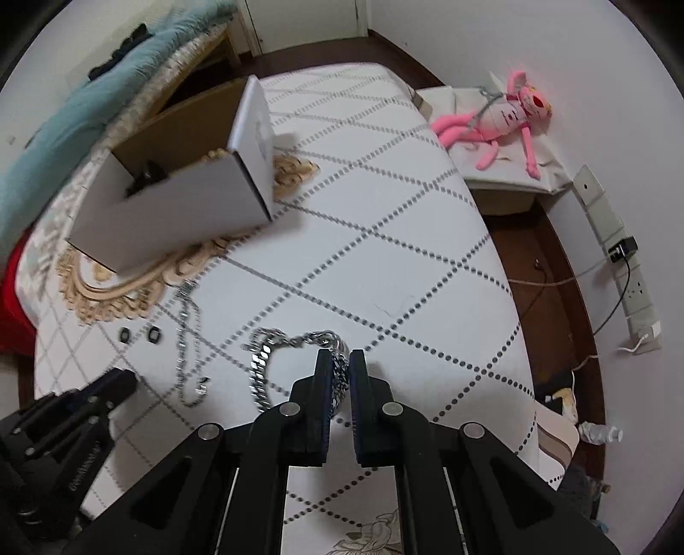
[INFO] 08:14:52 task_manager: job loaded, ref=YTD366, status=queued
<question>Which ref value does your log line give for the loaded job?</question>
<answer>The job's ref is YTD366.</answer>
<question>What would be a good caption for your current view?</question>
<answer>A black gripper reaches towards silver chains on a patterned tabletop.</answer>
<question>The pink plush toy at pixel (513,115) is it farther from camera than point (431,95)? (yes/no)</question>
<answer>No.</answer>
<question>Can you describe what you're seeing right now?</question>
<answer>I see my black gripper over a table with a white, diamond-patterned cover, holding an open white box, metal chains and two small dark pieces, with a pink plush toy and wall sockets off to the right.</answer>
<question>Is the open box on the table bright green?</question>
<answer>No, it's white.</answer>
<question>Checking: how far is point (204,241) from my camera right now? Reply in plain English.</question>
<answer>Measured from the camera, point (204,241) is 183 mm away.</answer>
<question>Say the depth of point (393,377). Reply in plain English.</question>
<answer>Point (393,377) appears at a camera distance of 137 mm.</answer>
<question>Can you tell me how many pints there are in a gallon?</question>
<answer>There are 8 pints in a gallon.</answer>
